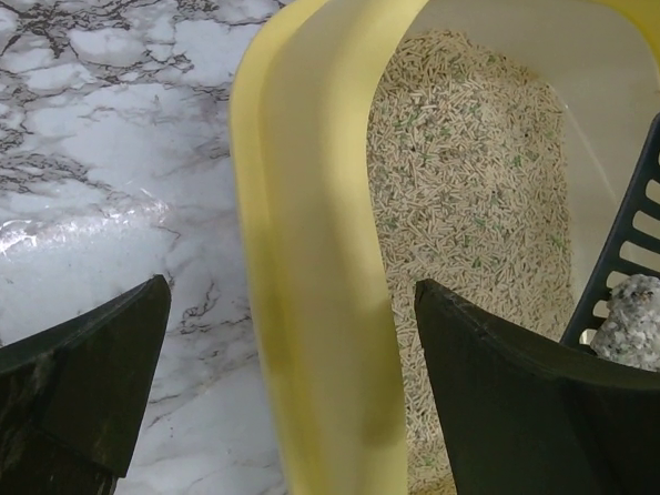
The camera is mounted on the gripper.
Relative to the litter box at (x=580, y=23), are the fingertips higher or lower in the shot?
Lower
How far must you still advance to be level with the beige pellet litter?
13.4 centimetres
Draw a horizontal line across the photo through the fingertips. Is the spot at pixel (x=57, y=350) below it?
Yes
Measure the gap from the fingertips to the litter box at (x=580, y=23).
25.4 centimetres
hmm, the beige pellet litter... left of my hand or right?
Right
